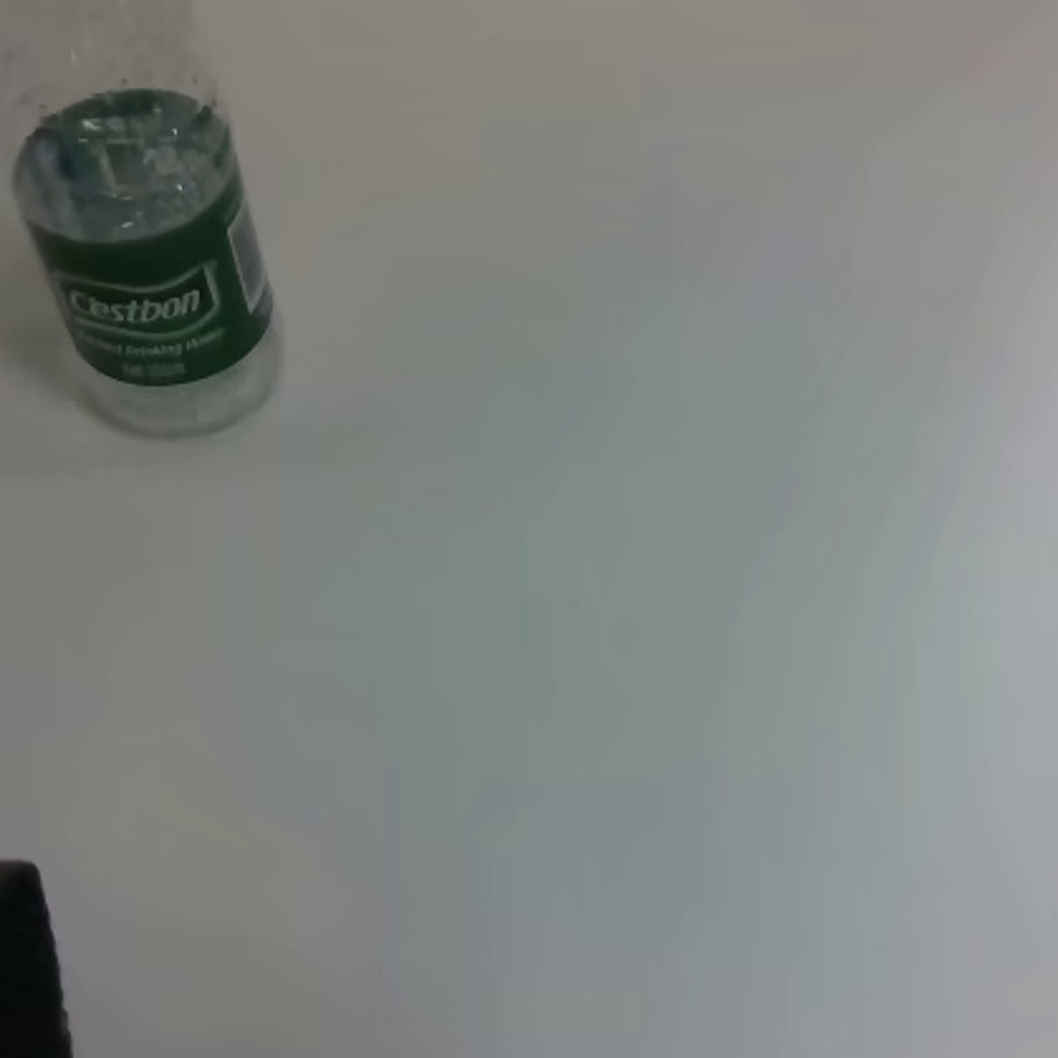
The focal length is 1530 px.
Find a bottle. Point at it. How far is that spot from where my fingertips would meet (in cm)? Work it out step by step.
Where the fingertips would meet: at (678, 987), depth ~ 12.0 cm
Bottle: at (140, 238), depth ~ 37.9 cm
Forward = object depth - fingertip depth = 37.9 - 12.0 = 25.9 cm
Right of the fingertips ~ -12.6 cm
Down from the fingertips ~ -11.9 cm
Distance = sqrt(forward**2 + right**2 + down**2) = sqrt(25.9**2 + (-12.6)**2 + (-11.9)**2) = 31.2 cm
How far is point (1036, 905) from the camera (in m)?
0.378
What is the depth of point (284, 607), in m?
0.406
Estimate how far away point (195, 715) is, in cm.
38.3
